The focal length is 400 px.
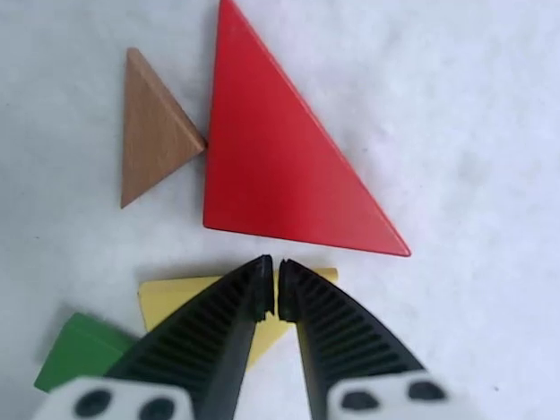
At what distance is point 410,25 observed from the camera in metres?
0.109

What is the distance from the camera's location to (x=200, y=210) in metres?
0.132

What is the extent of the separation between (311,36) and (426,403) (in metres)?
0.093

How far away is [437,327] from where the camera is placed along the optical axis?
0.140 meters

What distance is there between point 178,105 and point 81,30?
1.31 inches

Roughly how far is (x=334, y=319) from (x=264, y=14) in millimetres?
83

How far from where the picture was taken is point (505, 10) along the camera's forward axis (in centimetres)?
10.6

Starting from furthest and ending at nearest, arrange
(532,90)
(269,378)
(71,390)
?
(269,378), (532,90), (71,390)

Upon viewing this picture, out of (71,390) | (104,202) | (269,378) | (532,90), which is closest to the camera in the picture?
(71,390)

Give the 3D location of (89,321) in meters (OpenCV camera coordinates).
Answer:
(-0.068, 0.040, 0.146)

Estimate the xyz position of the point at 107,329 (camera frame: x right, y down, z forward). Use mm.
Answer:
(-62, 43, 148)

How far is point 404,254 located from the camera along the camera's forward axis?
4.97 inches

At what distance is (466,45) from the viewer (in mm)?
109

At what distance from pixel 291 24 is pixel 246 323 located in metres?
0.082

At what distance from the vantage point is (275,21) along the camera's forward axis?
111 mm

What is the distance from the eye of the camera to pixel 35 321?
0.496 feet

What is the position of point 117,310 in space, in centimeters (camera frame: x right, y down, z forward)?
(-5.8, 3.6, 14.7)

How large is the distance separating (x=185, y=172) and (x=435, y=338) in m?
0.103

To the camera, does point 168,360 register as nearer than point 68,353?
Yes

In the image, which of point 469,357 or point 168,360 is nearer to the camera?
point 168,360

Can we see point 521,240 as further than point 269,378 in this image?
No

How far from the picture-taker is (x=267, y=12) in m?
0.111

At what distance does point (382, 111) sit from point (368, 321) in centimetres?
5.9
